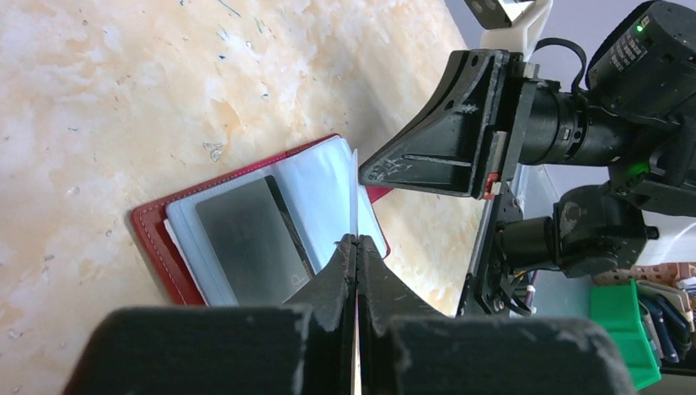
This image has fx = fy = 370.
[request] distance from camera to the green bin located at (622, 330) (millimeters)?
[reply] 661 millimeters
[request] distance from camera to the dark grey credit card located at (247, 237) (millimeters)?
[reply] 199 millimeters
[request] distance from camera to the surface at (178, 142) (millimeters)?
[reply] 194 millimeters
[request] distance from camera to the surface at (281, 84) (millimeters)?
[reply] 255 millimeters
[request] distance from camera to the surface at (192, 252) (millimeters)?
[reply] 177 millimeters
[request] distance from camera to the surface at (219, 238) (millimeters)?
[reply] 187 millimeters
